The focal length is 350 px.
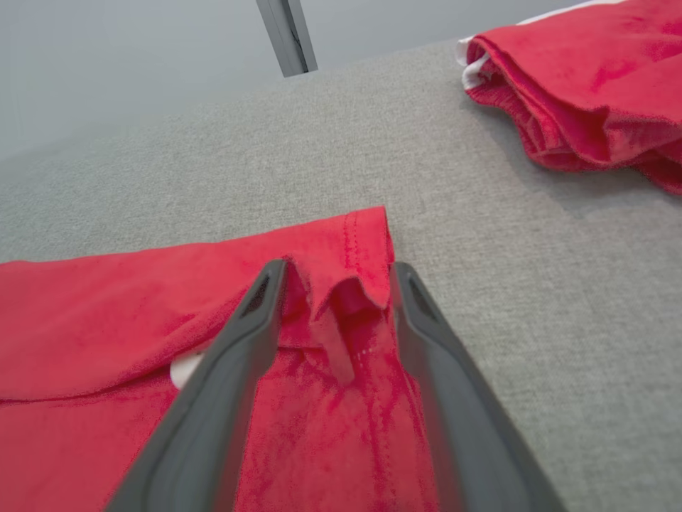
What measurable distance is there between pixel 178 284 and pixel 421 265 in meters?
0.105

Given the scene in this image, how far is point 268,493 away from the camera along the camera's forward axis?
0.105 meters

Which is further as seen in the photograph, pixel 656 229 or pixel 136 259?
pixel 136 259

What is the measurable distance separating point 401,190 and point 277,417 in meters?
0.118

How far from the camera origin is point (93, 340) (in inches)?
5.72

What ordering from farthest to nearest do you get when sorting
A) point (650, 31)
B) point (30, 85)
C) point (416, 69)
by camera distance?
point (30, 85) > point (416, 69) > point (650, 31)

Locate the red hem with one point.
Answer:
(352, 296)

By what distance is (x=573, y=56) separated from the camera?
0.151 m

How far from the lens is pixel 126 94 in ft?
2.065

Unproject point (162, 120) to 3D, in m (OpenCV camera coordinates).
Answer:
(-0.165, -0.125, 0.320)

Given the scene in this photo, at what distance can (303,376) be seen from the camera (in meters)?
0.125

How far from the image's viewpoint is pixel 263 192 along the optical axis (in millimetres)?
202

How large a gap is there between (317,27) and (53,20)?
42.5 centimetres

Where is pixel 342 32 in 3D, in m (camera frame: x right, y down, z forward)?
(0.001, -0.359, 0.553)

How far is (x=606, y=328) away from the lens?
118 mm

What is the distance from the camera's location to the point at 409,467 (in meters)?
0.100

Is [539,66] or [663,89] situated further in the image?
[539,66]

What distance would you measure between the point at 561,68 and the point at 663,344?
11.7 cm
